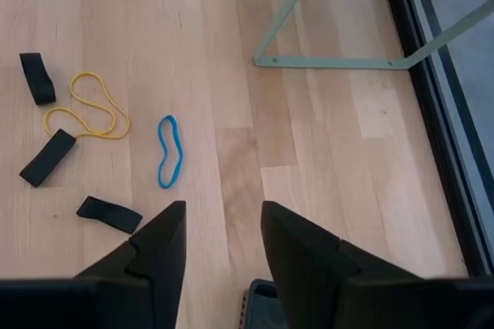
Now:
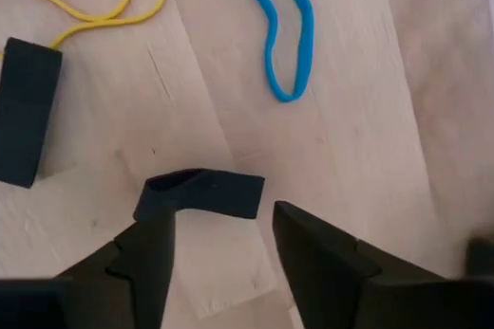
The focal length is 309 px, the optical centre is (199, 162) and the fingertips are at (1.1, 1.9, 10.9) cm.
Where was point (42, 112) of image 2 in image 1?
[58, 158]
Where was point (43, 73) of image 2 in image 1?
[66, 144]
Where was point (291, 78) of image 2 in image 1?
[169, 179]
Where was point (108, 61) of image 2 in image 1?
[93, 149]
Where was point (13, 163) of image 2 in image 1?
[36, 174]
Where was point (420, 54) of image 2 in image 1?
[229, 188]
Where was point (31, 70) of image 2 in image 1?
[62, 142]
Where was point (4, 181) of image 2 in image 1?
[27, 180]
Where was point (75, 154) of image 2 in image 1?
[63, 181]
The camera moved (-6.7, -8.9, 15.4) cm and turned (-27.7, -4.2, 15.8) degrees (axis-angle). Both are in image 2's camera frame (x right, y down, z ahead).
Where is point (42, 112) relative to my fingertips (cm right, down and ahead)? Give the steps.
Same point in image 1: (58, 158)
Lens distortion: small
With the camera's turn undone = (58, 158) rotated by (27.7, 4.2, -15.8) degrees = (55, 41)
Shift in y = 41 − 112 = -71 px
Pixels from centre = 41 − 162 = -121 px
Depth = (focal length × move down − pixels from centre × move ahead) ÷ shift = (309 × (-8.9) − (-121) × 15.4) ÷ (-71) = (-2750.1 − (-1863.4)) ÷ (-71) = -886.7 ÷ (-71) = 12.5 cm
Right of the camera = (x − centre x) × depth ÷ focal length = (42 − 199) × 12.5 ÷ 309 = -6.4 cm
Down from the camera = (y − centre y) × depth ÷ focal length = (112 − 162) × 12.5 ÷ 309 = -2.0 cm
From the fingertips = (right, down, depth) − fingertips = (-6.4, -2.0, 12.5) − (1.1, 1.9, 10.9) = (-7.5, -3.9, 1.6) cm
Between the fingers? no
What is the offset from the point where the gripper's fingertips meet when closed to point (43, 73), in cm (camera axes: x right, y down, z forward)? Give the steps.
Same point in image 1: (66, 144)
Lens distortion: small
With the camera's turn undone = (66, 144) rotated by (27.7, 4.2, -15.8) degrees = (56, 23)
Shift in y = 23 − 73 = -50 px
Pixels from centre = 23 − 162 = -139 px
Depth = (focal length × move down − pixels from centre × move ahead) ÷ shift = (309 × (-8.9) − (-139) × 15.4) ÷ (-50) = (-2750.1 − (-2140.6)) ÷ (-50) = -609.5 ÷ (-50) = 12.2 cm
Right of the camera = (x − centre x) × depth ÷ focal length = (43 − 199) × 12.2 ÷ 309 = -6.2 cm
Down from the camera = (y − centre y) × depth ÷ focal length = (73 − 162) × 12.2 ÷ 309 = -3.5 cm
From the fingertips = (right, down, depth) − fingertips = (-6.2, -3.5, 12.2) − (1.1, 1.9, 10.9) = (-7.3, -5.4, 1.3) cm
Between the fingers? no
